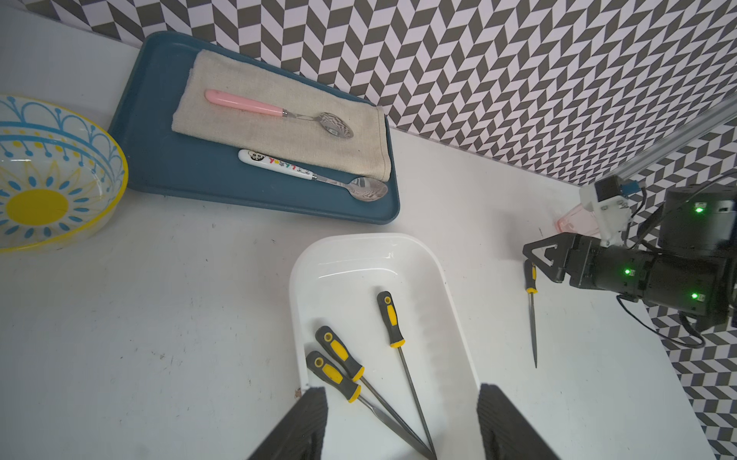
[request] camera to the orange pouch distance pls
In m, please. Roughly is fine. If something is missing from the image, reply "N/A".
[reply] N/A
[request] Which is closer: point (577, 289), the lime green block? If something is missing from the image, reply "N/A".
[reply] N/A
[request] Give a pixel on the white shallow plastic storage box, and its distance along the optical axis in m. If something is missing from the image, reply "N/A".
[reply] (358, 274), 0.33 m
